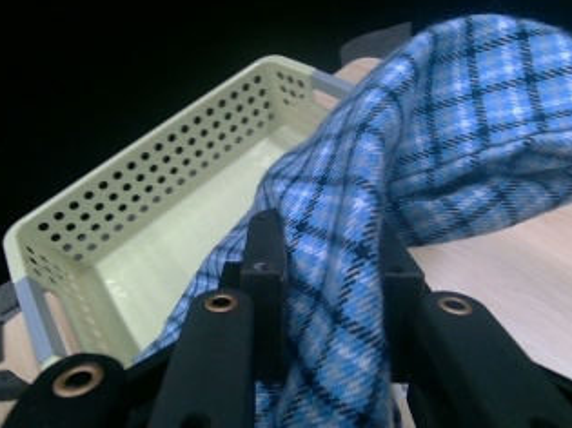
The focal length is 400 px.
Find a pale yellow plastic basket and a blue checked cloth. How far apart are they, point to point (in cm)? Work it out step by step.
Pale yellow plastic basket: pixel (106, 251), depth ≈ 38.3 cm
Blue checked cloth: pixel (489, 122), depth ≈ 9.1 cm
Offset across the image ≈ 22.2 cm
Depth offset = 38.3 − 9.1 = 29.2 cm
Total distance = √(offset across the image² + depth offset²) = √(22.2² + 29.2²) = 36.7 cm
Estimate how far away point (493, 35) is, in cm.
8.9
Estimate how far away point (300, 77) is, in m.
0.368
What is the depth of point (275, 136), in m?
0.437
